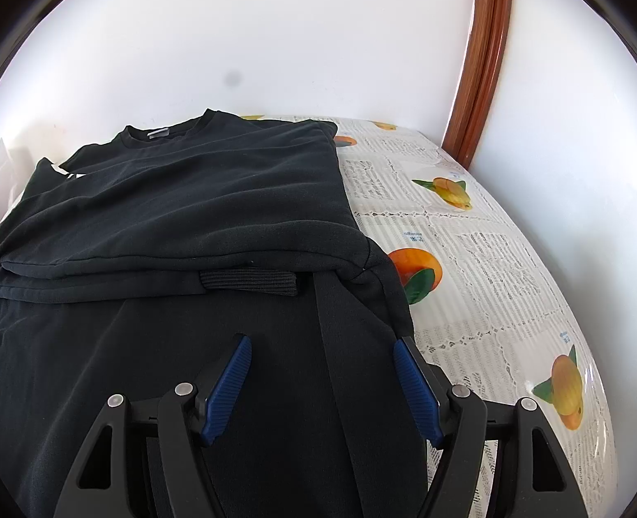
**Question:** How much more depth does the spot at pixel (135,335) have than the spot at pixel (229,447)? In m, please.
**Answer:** About 0.029 meters.

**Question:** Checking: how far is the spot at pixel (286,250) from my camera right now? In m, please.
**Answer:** The depth is 0.130 meters.

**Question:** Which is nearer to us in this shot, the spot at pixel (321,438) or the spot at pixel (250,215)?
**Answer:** the spot at pixel (321,438)

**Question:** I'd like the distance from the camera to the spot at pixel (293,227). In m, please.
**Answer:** 0.129 meters from the camera.

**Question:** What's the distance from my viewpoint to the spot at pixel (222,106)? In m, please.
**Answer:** 0.385 meters, roughly.

